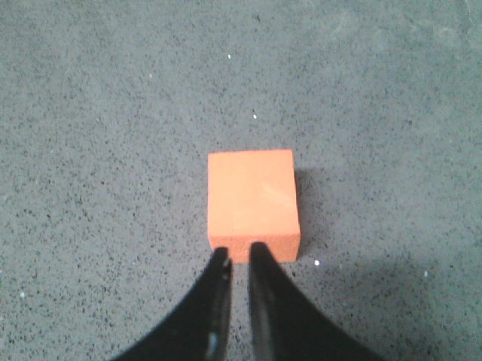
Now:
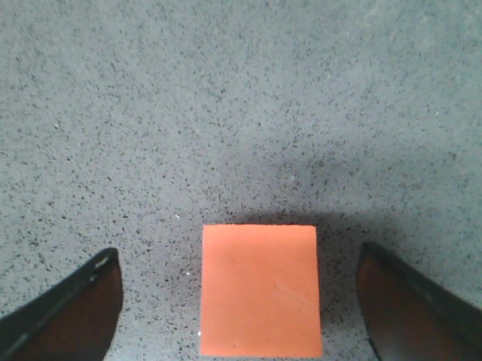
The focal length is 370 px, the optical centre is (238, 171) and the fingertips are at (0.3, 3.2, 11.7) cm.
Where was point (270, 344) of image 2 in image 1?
[260, 226]
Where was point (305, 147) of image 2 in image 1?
[290, 123]
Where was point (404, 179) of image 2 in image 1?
[370, 141]
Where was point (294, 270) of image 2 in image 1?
[276, 178]
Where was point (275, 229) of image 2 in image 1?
[261, 153]
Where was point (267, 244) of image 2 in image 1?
[256, 163]
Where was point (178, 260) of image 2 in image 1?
[192, 208]
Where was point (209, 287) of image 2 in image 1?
[214, 194]
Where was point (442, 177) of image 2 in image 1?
[401, 138]
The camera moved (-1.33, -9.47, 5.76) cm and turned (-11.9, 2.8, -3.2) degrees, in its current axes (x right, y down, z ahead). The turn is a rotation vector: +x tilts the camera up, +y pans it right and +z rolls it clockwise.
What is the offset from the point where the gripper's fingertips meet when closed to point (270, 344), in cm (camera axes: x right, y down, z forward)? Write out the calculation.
In image 1: (260, 226)
Lens distortion: small
With the camera's turn undone = (260, 226) rotated by (11.9, -2.8, 3.2) degrees = (241, 149)
Shift in y = 149 - 344 = -195 px
Pixels from centre = 149 - 171 = -22 px
Depth = (focal length × move down - pixels from centre × move ahead) / shift = (370 × (-9.47) - (-22) × 5.76) / (-195) = (-3503.9 - (-126.72)) / (-195) = -3377.18 / (-195) = 17.3 cm
Right of the camera = (x - centre x) × depth / focal length = (270 - 238) × 17.3 / 370 = 1.5 cm
Down from the camera = (y - centre y) × depth / focal length = (344 - 171) × 17.3 / 370 = 8.1 cm
From the fingertips = (right, down, depth) - fingertips = (1.5, 8.1, 17.3) - (0.3, 3.2, 11.7) = (1.2, 4.9, 5.6) cm
Would the fingertips close on that exact spot? no
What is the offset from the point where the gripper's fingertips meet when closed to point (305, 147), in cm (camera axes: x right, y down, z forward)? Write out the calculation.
In image 1: (290, 123)
Lens distortion: small
With the camera's turn undone = (290, 123) rotated by (11.9, -2.8, 3.2) degrees = (279, 45)
Shift in y = 45 - 147 = -102 px
Pixels from centre = 45 - 171 = -126 px
Depth = (focal length × move down - pixels from centre × move ahead) / shift = (370 × (-9.47) - (-126) × 5.76) / (-102) = (-3503.9 - (-725.76)) / (-102) = -2778.14 / (-102) = 27.2 cm
Right of the camera = (x - centre x) × depth / focal length = (305 - 238) × 27.2 / 370 = 4.9 cm
Down from the camera = (y - centre y) × depth / focal length = (147 - 171) × 27.2 / 370 = -1.8 cm
From the fingertips = (right, down, depth) - fingertips = (4.9, -1.8, 27.2) - (0.3, 3.2, 11.7) = (4.6, -5.0, 15.5) cm
Would the fingertips close on that exact spot? no
